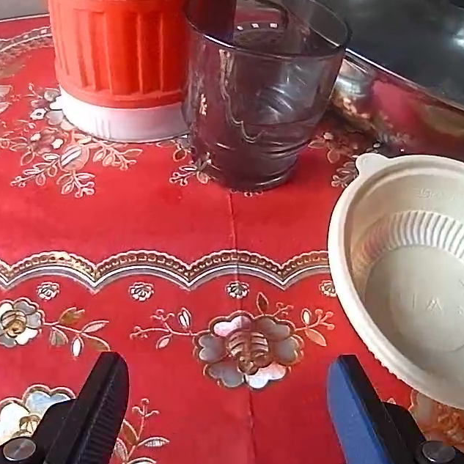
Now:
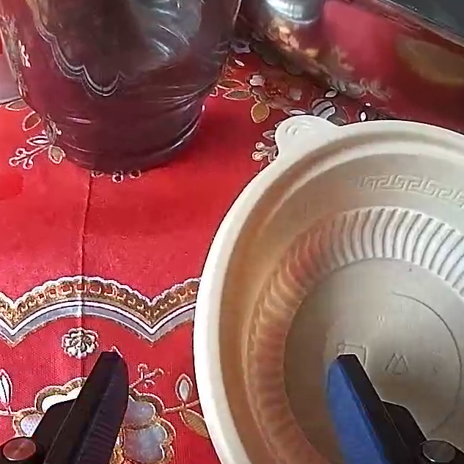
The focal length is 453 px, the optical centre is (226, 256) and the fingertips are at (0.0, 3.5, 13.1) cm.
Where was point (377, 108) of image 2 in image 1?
[409, 152]
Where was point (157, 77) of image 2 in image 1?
[283, 130]
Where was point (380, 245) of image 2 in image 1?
[418, 236]
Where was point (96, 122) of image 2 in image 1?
[240, 157]
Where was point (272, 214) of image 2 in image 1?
[359, 207]
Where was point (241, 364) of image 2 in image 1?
[342, 302]
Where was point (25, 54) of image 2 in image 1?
[203, 107]
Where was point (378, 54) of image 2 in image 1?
[408, 116]
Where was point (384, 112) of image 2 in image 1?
[414, 155]
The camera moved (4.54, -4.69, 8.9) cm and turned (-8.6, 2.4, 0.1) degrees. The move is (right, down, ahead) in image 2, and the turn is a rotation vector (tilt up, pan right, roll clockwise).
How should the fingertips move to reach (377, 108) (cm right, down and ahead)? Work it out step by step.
Match in image 1: (409, 152)
Lens distortion: large, but it has little effect on this depth
Corrected for the turn = (409, 152) rotated by (8.6, -2.4, -0.1) degrees = (395, 79)
Parallax in y = 79 - 108 = -29 px
Pixels from centre = 79 - 256 = -177 px
Depth = (focal length * move down - pixels from centre * move ahead) / parallax = (453 * (-4.69) - (-177) * 8.9) / (-29) = (-2124.57 - (-1575.3)) / (-29) = -549.27 / (-29) = 18.9 cm
Right of the camera ~ 6.8 cm
Down from the camera ~ -6.7 cm
From the fingertips = (right, down, depth) - fingertips = (6.8, -6.7, 18.9) - (0.0, 3.5, 13.1) = (6.8, -10.2, 5.8) cm
Between the fingers? no
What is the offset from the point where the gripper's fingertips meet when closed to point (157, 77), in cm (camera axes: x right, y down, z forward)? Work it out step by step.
Match in image 1: (283, 130)
Lens distortion: too large to triangulate
Depth ~ 13.7 cm
Right of the camera ~ -2.2 cm
Down from the camera ~ -5.8 cm
From the fingertips = (right, down, depth) - fingertips = (-2.2, -5.8, 13.7) - (0.0, 3.5, 13.1) = (-2.2, -9.3, 0.6) cm
Between the fingers? no
